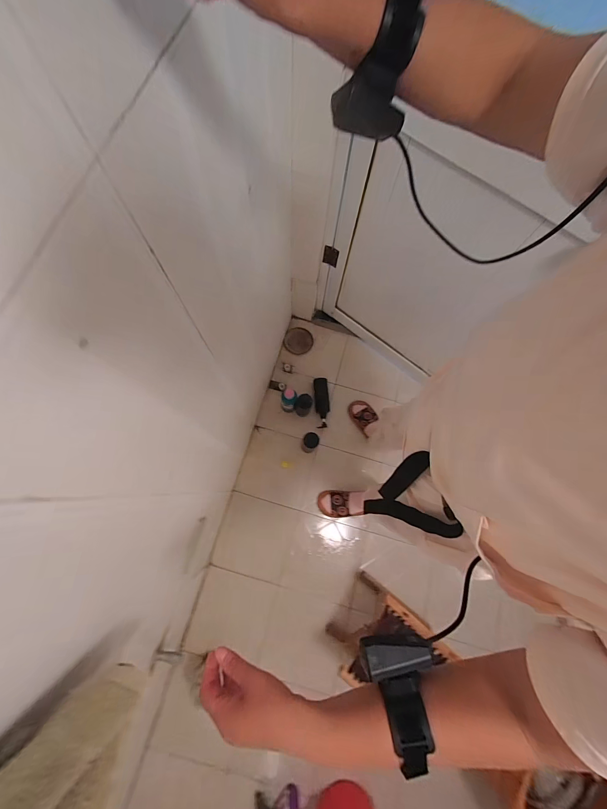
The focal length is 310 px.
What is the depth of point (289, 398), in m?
1.274
